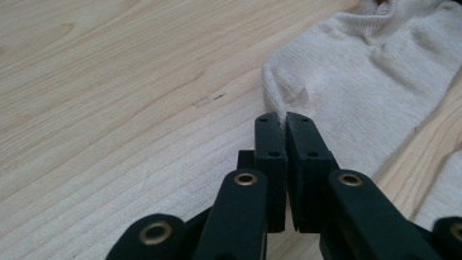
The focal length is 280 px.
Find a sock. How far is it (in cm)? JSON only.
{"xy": [361, 74], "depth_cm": 15.9}
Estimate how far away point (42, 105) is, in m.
0.150
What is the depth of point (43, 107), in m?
0.149
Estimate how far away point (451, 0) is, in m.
0.181
